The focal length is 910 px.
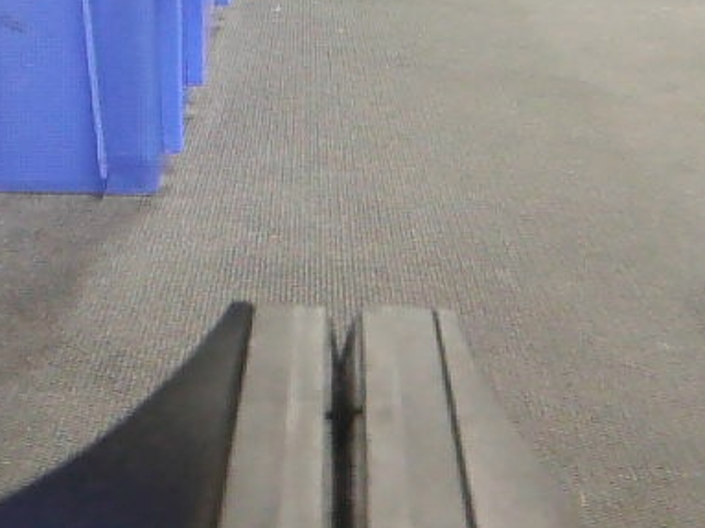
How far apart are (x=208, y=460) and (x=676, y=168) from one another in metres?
0.505

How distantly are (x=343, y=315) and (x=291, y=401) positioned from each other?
0.280 meters

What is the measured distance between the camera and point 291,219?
0.448m

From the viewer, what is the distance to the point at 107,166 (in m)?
0.441

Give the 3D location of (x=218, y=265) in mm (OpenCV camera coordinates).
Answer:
(-60, 1, 405)

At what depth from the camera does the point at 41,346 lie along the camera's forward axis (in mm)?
346

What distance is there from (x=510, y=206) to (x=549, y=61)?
0.265 meters

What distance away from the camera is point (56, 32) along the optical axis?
0.397 m

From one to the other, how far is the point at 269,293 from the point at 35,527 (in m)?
0.315

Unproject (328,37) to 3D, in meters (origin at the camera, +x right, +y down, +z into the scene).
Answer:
(-0.019, -0.182, 0.720)

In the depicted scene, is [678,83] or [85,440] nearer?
[85,440]

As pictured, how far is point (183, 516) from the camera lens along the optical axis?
77 mm

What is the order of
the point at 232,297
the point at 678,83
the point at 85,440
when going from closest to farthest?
the point at 85,440 → the point at 232,297 → the point at 678,83

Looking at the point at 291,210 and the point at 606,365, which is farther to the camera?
the point at 291,210

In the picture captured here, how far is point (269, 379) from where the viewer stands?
103mm

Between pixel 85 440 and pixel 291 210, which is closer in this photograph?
pixel 85 440

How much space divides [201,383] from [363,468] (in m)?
0.021

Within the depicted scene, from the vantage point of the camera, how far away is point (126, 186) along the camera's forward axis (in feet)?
1.481

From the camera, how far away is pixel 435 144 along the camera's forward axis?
54.7 cm

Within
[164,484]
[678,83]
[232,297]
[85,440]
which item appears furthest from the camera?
[678,83]

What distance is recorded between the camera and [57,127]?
1.395 ft

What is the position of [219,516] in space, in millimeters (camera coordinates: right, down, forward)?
(-11, 21, 78)

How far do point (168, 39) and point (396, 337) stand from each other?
0.340 metres
